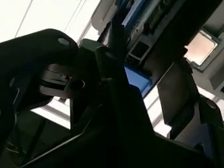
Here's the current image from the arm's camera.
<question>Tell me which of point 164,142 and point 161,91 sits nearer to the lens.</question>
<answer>point 164,142</answer>
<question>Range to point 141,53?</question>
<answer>12.8 cm</answer>
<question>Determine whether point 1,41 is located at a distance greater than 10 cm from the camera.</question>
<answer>yes</answer>
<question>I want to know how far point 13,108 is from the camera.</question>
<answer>7.3 cm</answer>
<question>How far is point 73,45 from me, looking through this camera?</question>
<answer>10.8 cm</answer>
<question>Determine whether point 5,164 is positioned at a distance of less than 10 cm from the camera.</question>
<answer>yes</answer>
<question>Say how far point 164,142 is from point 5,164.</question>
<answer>4.7 cm</answer>
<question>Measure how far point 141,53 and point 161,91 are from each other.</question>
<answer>3.1 cm</answer>
